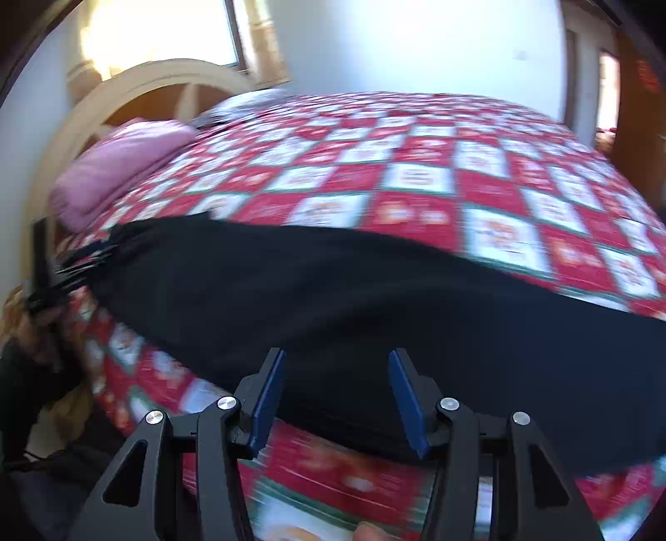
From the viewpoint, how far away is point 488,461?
9.3 cm

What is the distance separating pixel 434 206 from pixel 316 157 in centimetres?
25.9

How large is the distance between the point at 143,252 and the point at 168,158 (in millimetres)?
684

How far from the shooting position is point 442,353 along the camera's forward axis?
14.3 centimetres

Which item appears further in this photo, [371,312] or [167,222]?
[167,222]

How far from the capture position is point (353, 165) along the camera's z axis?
361 mm

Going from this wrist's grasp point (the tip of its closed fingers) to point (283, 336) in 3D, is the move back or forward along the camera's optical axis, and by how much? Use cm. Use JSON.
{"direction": "forward", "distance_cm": 4.1}

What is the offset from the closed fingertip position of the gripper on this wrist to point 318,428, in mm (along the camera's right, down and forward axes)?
(-11, 48, 6)

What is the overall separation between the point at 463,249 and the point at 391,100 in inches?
36.90

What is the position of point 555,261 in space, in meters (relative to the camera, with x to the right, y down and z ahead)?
(0.211, -0.024, 0.177)

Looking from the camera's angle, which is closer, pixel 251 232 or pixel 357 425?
pixel 357 425

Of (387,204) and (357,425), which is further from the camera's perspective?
(387,204)

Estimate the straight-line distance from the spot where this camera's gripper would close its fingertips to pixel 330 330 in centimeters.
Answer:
3.9

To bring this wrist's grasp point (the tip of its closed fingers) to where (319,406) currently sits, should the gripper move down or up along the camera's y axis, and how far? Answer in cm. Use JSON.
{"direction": "down", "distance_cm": 3.4}

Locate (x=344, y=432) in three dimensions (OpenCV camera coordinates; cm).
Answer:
(0.5, 8.3, 12.9)

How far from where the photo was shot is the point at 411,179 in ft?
0.973

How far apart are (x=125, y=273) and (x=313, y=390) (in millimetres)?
301

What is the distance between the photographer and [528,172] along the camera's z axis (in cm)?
30.3

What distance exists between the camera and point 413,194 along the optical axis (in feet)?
0.877

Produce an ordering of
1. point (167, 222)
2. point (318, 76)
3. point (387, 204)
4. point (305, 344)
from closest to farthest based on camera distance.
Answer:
point (305, 344)
point (387, 204)
point (167, 222)
point (318, 76)

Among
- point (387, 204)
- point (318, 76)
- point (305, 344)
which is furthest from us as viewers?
point (318, 76)

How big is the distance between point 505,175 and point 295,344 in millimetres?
370

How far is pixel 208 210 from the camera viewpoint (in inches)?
12.67

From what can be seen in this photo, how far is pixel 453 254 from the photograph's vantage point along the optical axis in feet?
0.617

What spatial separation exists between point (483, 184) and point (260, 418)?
13.64 inches

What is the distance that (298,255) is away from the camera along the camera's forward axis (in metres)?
0.211

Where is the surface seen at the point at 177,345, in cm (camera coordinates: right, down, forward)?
(-13.4, 5.0, 18.4)
